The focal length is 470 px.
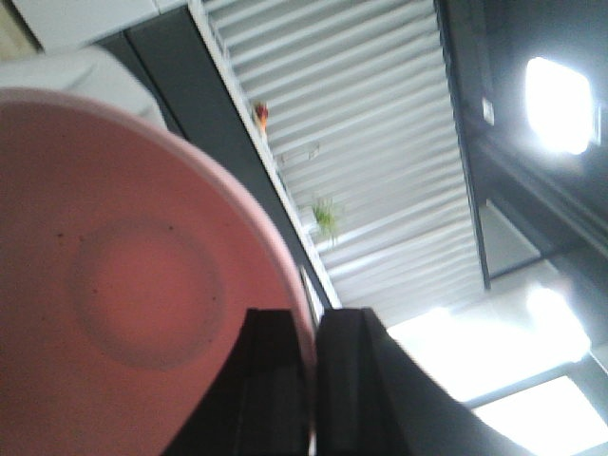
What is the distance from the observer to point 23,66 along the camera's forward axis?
0.837m

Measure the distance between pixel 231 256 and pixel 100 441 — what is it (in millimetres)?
79

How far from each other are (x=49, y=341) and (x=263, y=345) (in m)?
0.109

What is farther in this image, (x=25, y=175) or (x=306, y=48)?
(x=306, y=48)

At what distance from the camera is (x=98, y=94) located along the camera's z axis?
97.5 centimetres

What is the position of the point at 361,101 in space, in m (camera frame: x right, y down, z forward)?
(0.503, -0.966, 3.912)

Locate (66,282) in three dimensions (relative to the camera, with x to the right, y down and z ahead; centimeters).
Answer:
(-8.5, 2.4, 17.1)

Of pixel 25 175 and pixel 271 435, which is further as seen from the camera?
pixel 25 175

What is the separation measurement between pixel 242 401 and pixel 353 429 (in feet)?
0.066

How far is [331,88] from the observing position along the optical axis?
3.824 m

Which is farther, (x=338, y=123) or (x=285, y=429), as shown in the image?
(x=338, y=123)

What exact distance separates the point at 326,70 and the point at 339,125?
1.559 feet

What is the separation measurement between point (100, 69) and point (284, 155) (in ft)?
10.250

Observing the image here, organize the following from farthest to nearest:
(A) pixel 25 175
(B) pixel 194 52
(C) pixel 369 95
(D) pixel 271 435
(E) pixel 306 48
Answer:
1. (C) pixel 369 95
2. (E) pixel 306 48
3. (B) pixel 194 52
4. (A) pixel 25 175
5. (D) pixel 271 435

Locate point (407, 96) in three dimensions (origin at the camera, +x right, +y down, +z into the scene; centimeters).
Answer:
(89.1, -101.5, 395.3)

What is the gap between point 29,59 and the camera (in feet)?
2.791

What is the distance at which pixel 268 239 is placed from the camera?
0.112m

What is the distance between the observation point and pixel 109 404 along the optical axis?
16.9 cm

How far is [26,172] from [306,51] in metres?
3.745

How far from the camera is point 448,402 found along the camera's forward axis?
78 millimetres

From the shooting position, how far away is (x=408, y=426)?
0.234ft

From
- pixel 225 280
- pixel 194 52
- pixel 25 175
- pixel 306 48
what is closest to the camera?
pixel 25 175

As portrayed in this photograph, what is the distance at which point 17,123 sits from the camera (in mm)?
126
